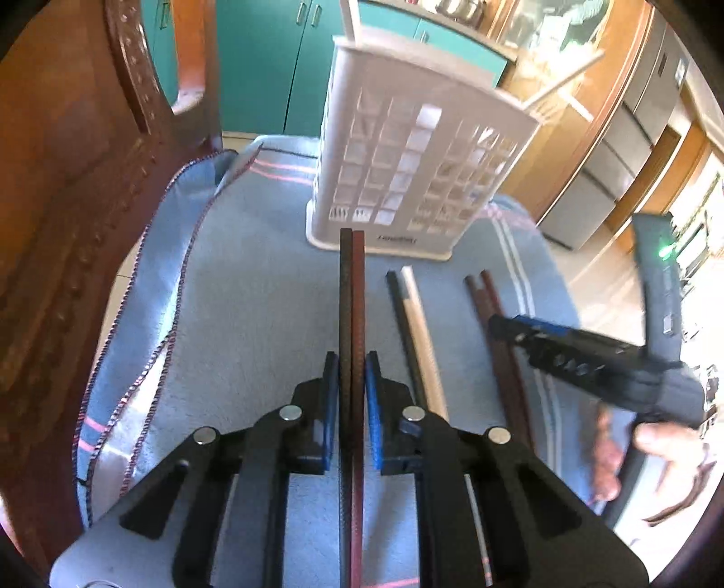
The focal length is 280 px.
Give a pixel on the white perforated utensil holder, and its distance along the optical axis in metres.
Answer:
(407, 158), 0.158 metres

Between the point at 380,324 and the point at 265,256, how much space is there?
0.309 ft

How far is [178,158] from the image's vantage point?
14.8 cm

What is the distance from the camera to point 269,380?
0.484 ft

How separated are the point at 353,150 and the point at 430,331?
134mm

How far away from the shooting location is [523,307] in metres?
0.227

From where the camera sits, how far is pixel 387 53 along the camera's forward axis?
100 millimetres

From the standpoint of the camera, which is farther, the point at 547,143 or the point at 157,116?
the point at 547,143

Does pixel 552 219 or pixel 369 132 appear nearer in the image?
pixel 369 132

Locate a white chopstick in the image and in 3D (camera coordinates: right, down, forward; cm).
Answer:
(414,326), at (4.6, 2.3, 19.1)

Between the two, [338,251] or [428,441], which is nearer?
[428,441]

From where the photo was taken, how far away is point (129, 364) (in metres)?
0.118

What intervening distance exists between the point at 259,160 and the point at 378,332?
200 mm

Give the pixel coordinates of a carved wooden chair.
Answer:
(68, 226)

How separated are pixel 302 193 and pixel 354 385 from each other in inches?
7.34

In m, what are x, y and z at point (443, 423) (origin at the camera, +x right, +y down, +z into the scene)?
(0.028, 0.038, 0.071)

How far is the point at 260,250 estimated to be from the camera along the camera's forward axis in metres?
0.193

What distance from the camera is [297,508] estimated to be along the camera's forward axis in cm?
11.0

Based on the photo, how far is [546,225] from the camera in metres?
1.273

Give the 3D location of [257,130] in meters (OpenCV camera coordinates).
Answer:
(-0.423, -0.755, 1.098)
